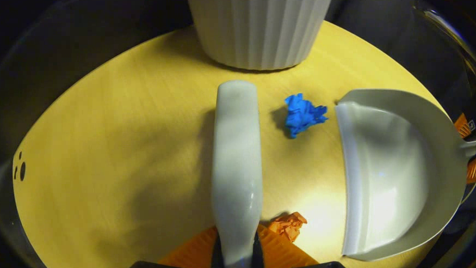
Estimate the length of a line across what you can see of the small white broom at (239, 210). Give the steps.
Physical size ≈ 3.5 cm
Opposite edges: (212, 210), (261, 210)
Size in pixels = 261 - 212 = 49 px
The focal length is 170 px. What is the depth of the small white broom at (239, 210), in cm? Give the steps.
Distance from the camera = focal length × physical size / size in pixels = 170 × 3.5 / 49 = 12.1 cm
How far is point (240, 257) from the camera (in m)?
0.100
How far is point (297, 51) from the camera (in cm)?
18.0
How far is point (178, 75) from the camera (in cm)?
21.6
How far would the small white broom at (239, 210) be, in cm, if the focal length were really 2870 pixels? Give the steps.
Distance from the camera = focal length × physical size / size in pixels = 2870 × 3.5 / 49 = 205.0 cm
